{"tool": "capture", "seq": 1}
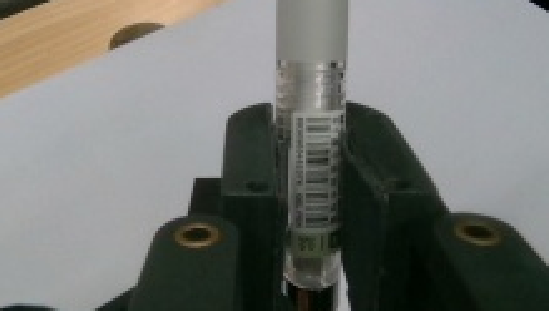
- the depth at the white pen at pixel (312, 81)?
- 8.7cm
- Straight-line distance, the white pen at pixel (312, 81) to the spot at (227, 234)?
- 3.0cm
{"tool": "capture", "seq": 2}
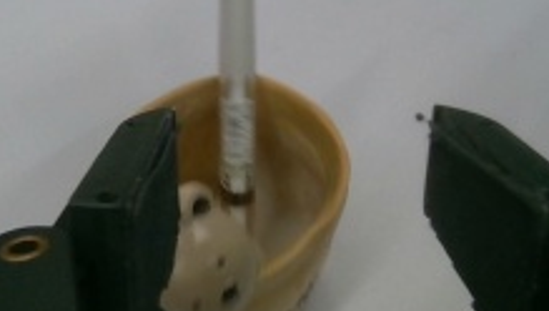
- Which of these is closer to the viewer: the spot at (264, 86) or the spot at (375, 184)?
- The spot at (264, 86)
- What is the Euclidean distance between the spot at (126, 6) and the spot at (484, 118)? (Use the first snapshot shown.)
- 26.7cm
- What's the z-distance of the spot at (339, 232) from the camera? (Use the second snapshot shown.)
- 23.7cm
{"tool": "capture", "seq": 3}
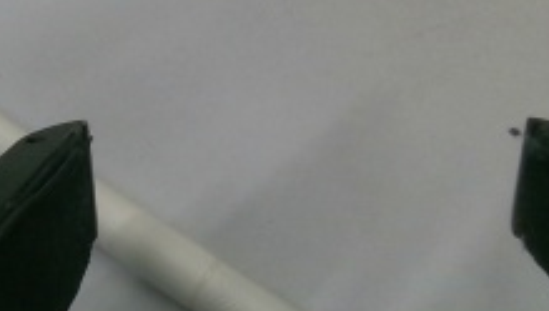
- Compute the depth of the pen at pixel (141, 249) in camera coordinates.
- 12.3cm
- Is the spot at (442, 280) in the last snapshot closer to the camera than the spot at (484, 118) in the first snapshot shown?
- Yes
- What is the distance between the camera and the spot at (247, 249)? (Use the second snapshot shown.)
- 12.6cm
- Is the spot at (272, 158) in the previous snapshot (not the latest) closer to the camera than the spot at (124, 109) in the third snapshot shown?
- No
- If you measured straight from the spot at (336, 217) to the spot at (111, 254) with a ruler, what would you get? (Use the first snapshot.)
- 18.7cm
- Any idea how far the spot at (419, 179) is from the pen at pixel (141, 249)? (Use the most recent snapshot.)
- 7.6cm
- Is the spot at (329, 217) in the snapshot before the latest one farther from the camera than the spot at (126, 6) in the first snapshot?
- No
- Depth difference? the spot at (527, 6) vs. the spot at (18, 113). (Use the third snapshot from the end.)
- 11.6cm
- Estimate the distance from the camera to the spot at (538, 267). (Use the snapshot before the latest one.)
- 7.3cm
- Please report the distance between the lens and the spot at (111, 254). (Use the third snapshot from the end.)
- 25.5cm
